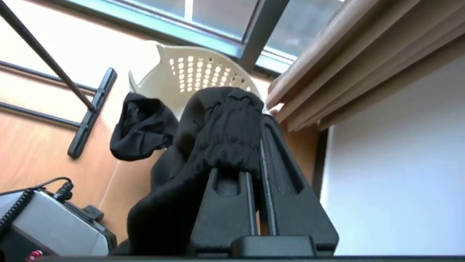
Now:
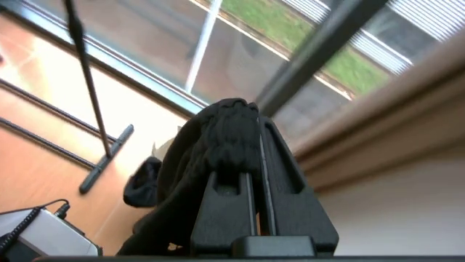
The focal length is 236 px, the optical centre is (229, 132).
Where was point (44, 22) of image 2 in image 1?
out of view
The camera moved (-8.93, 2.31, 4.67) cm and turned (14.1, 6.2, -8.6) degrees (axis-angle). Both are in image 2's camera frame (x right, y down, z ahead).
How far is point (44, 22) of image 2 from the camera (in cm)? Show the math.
In image 1: out of view, so can't triangulate
Depth by eye ≈ 135.7 cm
